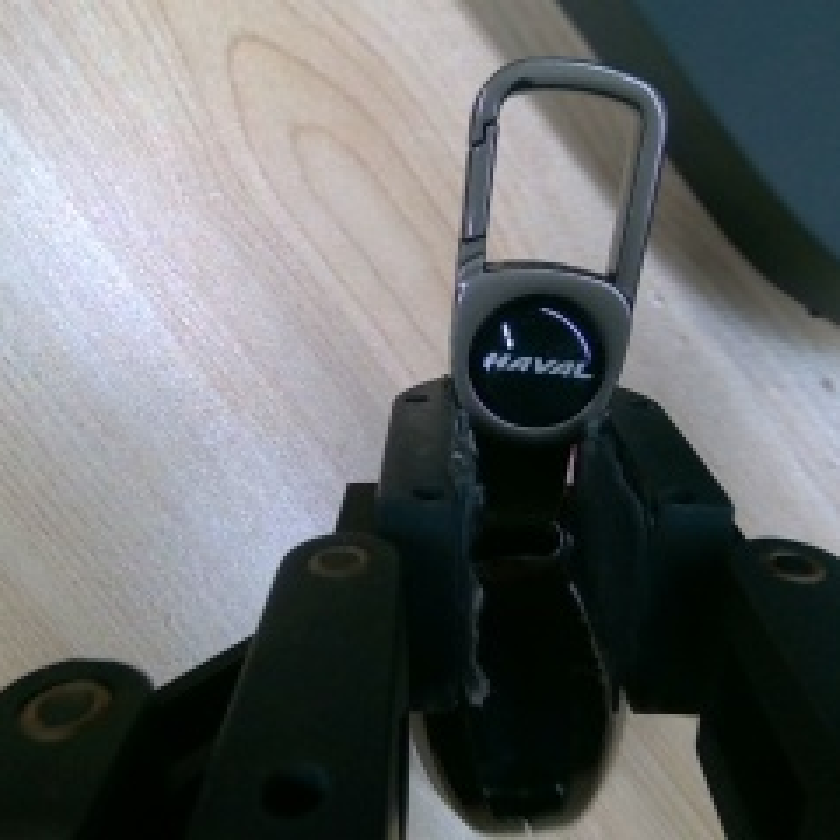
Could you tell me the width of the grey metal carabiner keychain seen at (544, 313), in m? I'd say 0.020 m.
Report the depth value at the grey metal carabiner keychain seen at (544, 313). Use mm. Around 84 mm.
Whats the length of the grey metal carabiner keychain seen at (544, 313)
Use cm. Somewhere around 4.1 cm.
